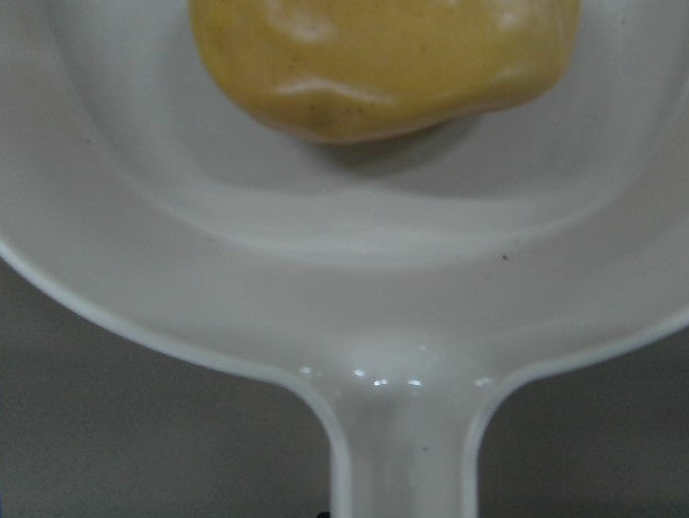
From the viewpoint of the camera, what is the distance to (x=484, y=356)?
0.438ft

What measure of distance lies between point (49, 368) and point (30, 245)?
0.074m

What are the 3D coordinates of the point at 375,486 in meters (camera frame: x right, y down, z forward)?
(0.007, 0.054, 0.124)

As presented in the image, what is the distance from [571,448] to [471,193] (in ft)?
0.360

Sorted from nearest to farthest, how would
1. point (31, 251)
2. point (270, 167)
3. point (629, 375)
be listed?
point (31, 251) < point (270, 167) < point (629, 375)

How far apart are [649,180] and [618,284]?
0.043m

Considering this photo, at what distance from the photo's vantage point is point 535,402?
196 mm

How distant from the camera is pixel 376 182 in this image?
17.0 centimetres

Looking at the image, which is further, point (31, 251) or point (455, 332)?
point (455, 332)

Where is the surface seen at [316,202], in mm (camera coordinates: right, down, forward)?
(-9, -18, 171)

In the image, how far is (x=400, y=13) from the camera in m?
0.117

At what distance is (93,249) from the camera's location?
14.2cm

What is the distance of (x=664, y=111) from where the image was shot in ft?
0.537

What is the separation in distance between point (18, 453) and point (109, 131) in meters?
0.118

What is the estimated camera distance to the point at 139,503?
19.3 centimetres

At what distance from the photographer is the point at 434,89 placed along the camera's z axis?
11.9cm

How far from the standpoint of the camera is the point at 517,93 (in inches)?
5.01

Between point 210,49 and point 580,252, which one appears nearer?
point 210,49

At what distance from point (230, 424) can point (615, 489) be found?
154mm

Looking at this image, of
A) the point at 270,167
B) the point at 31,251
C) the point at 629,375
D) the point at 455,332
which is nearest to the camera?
the point at 31,251

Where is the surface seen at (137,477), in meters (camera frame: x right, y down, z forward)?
(-0.074, 0.079, 0.191)

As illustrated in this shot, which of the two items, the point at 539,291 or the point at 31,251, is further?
the point at 539,291

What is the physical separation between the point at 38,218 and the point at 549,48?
0.436 feet
